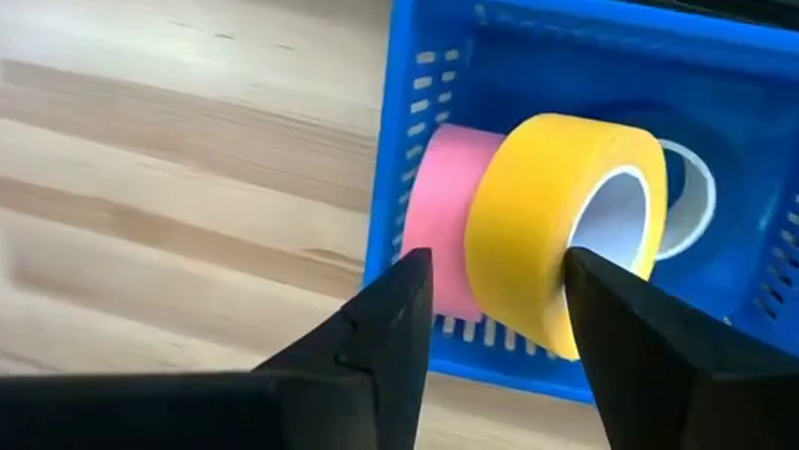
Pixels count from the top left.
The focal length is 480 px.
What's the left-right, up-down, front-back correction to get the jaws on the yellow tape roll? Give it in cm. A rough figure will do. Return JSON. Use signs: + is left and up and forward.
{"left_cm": -1, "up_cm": 2, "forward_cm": 0}
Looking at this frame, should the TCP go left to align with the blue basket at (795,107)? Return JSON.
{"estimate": false}
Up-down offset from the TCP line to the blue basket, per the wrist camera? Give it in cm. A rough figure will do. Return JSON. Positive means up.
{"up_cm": 2}
